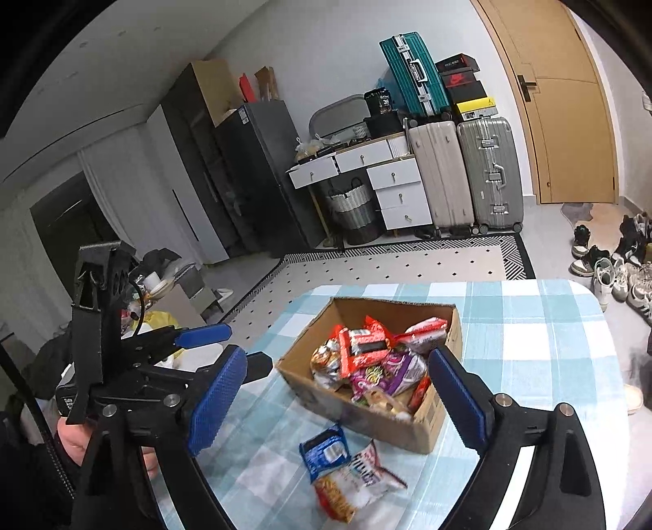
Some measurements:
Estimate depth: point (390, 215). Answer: 2.08m.
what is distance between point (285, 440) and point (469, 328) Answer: 0.37m.
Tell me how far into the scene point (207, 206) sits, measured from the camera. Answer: 2.71m.
